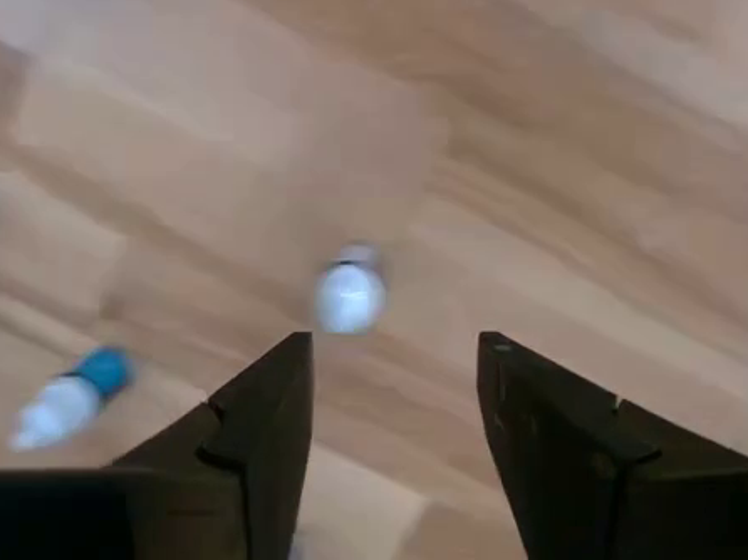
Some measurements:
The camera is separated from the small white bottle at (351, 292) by 14.9 cm.
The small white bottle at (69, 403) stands 4.0 cm high.
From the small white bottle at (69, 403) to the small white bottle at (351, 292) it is 10.2 cm.
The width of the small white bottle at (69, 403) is 1.8 cm.
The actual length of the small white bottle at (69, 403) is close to 4.6 cm.
